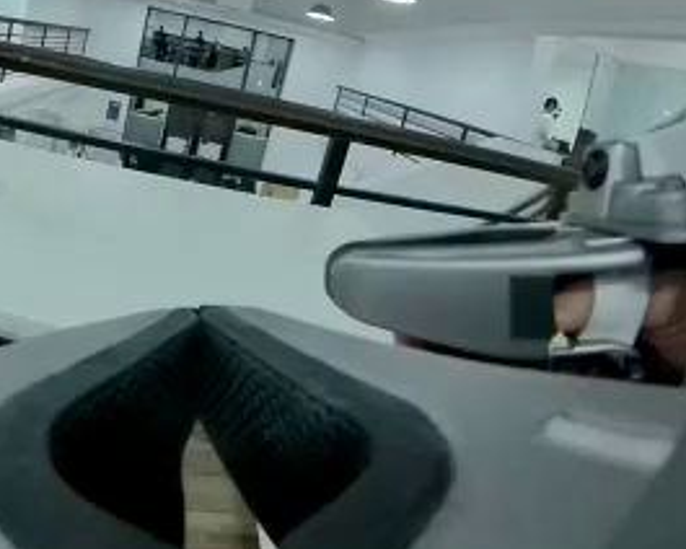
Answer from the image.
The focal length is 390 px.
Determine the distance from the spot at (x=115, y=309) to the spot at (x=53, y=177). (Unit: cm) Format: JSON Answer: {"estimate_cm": 45.7}
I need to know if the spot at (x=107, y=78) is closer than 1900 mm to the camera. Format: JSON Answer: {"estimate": true}
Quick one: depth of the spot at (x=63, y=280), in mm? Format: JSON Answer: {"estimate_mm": 472}
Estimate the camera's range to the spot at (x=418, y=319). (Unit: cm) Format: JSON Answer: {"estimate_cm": 13.8}
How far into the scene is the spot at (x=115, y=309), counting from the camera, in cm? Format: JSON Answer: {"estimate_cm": 48.0}
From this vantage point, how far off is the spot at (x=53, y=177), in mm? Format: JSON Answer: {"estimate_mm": 684}
